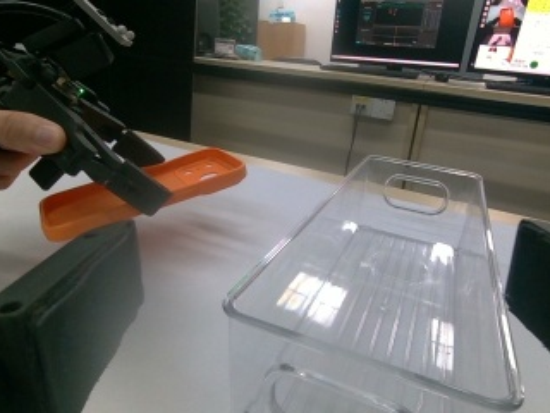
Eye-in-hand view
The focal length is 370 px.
> dist the point at (x=284, y=80) to the point at (x=30, y=49), in metres?
1.43
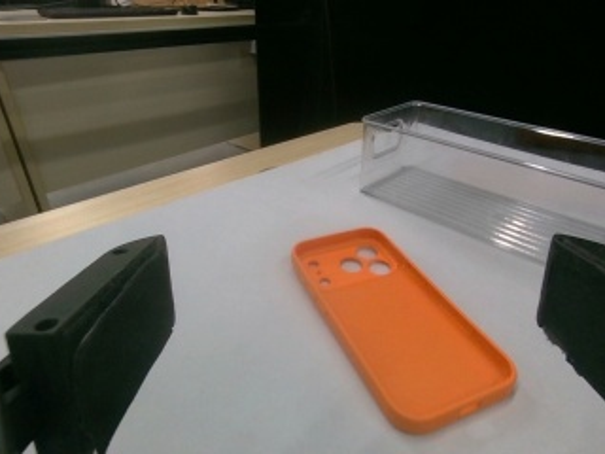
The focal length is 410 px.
> dist the point at (x=511, y=53) to the case seen at (x=403, y=320), in metres?
0.88
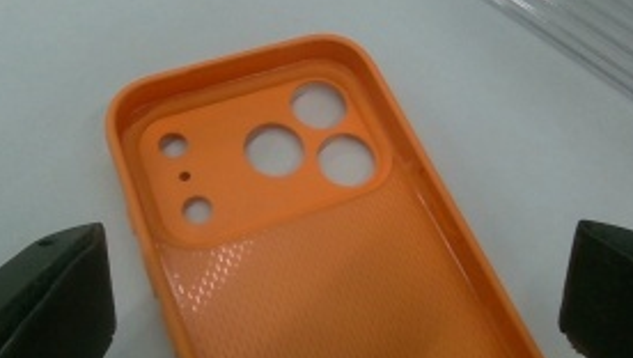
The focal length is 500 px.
> dist the case seen at (x=317, y=281) to the point at (x=608, y=1), in metres?
0.16
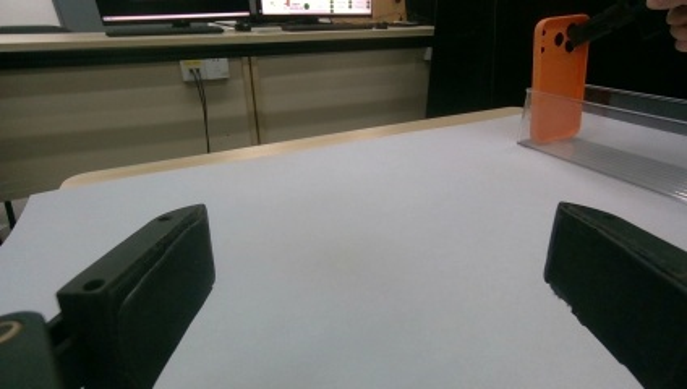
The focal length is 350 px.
> dist the point at (x=473, y=85) to the case seen at (x=558, y=76), in metres?
1.13
